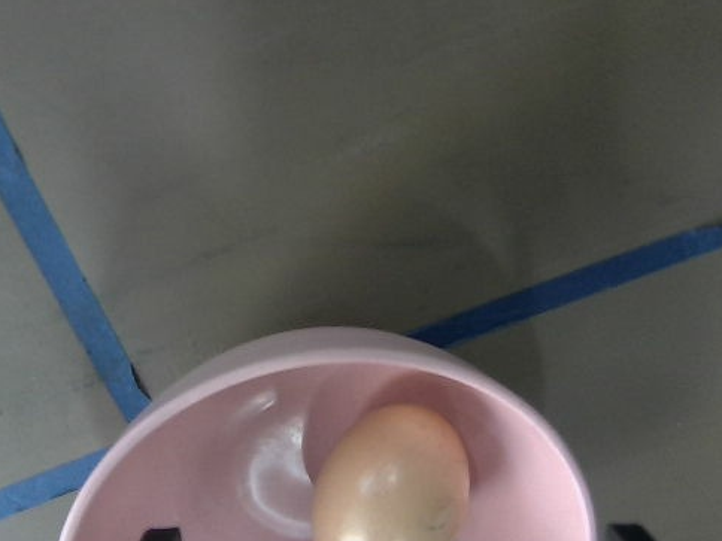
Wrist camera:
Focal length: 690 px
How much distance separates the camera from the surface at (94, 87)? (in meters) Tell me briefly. It's roughly 0.18 m from the lens.
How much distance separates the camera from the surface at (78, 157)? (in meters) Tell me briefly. It's roughly 0.18 m from the lens.
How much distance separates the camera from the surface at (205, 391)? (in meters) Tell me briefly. It's roughly 0.14 m from the lens.
